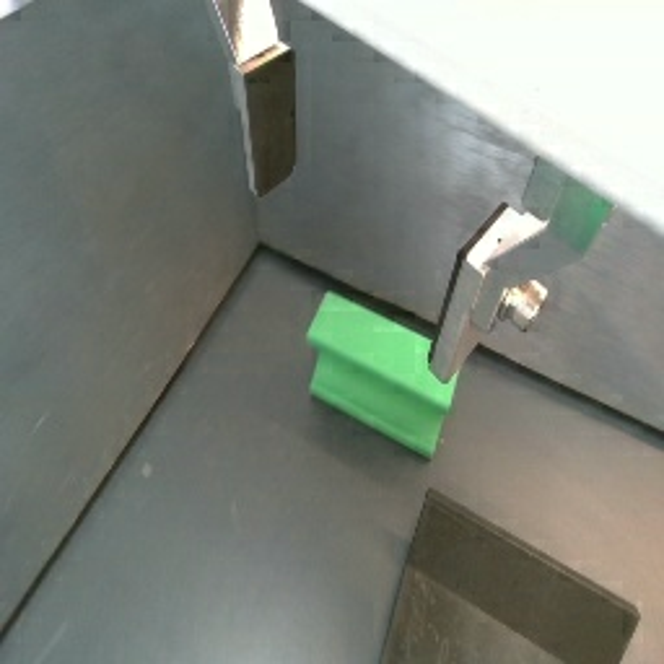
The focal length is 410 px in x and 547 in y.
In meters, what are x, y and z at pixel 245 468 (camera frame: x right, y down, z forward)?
(-0.058, 0.073, 0.297)

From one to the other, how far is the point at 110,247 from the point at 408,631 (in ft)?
0.934

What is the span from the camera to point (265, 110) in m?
0.151

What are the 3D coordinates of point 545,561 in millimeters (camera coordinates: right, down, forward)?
(128, 98, 232)

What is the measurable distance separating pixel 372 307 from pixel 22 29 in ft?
0.982

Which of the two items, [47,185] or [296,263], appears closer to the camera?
[47,185]

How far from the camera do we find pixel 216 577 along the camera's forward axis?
0.863 feet

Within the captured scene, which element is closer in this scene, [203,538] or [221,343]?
[203,538]

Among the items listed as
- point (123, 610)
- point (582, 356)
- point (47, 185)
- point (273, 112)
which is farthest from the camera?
point (582, 356)

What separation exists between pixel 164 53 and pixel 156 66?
1.3 centimetres

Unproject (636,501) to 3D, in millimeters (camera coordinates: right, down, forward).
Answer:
(221, 89, 284)

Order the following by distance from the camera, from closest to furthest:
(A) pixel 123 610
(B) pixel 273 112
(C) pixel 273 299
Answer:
(B) pixel 273 112
(A) pixel 123 610
(C) pixel 273 299

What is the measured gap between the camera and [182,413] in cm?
31.8

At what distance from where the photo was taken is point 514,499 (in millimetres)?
286

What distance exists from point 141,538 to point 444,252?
0.924 ft

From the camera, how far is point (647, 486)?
28.9 cm

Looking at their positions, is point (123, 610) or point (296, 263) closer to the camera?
point (123, 610)

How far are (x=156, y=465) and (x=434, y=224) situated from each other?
0.861 ft

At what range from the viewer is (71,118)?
0.291 meters

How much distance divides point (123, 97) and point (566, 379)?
0.386m

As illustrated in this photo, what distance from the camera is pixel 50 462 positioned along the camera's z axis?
26.6 cm

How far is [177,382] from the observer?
331mm

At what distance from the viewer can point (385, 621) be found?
0.822 feet
